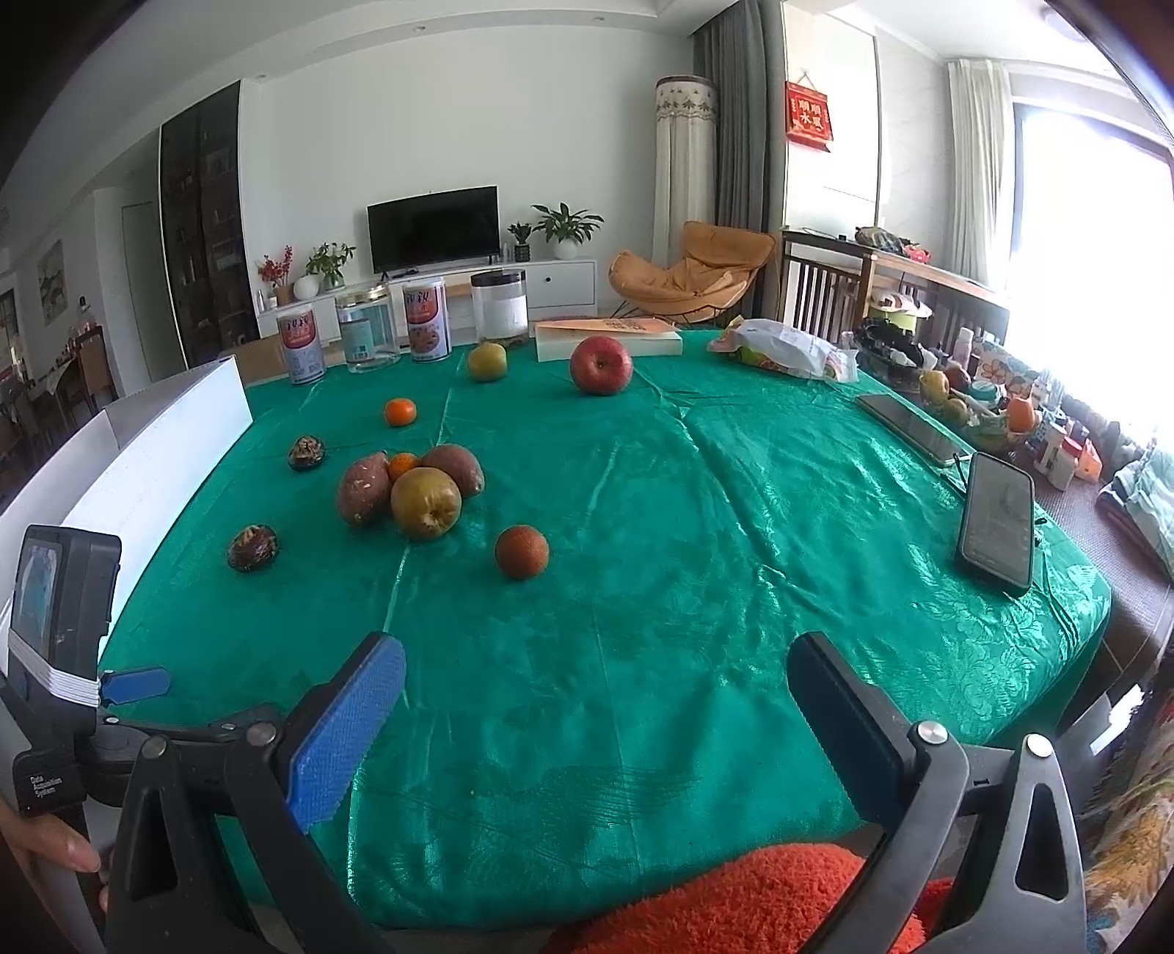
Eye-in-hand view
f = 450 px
Based on the image, is the small reddish-brown fruit at (522, 552) less than 0.05 metres across?
(1) No (2) Yes
-> (2) Yes
Someone wants to drag the pear to the flat box at (660, 346). Do they drag it right or left in the picture?
(1) left (2) right
-> (2) right
To put the flat box at (660, 346) at the pear, which way in the frame must it move? Choose up or down.
(1) down (2) up
-> (1) down
which way does the small reddish-brown fruit at (522, 552) move in the image to get to the flat box at (660, 346), up or down?
(1) up (2) down
-> (1) up
i need to know: does the flat box at (660, 346) go farther from the camera or closer to the camera when it's moved to the pear?
(1) closer (2) farther
-> (1) closer
